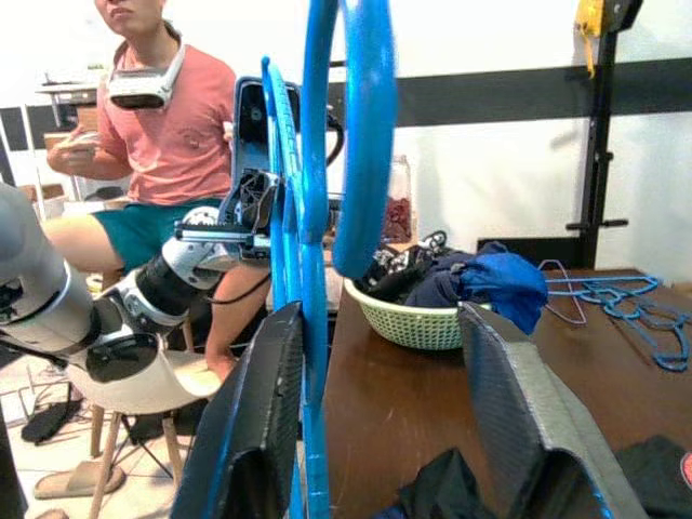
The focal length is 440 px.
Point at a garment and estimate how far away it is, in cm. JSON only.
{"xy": [174, 148], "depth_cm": 109.7}
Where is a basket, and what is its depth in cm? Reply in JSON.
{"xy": [418, 329], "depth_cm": 60.0}
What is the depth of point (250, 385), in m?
0.077
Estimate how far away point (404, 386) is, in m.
0.526
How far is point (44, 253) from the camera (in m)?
0.305
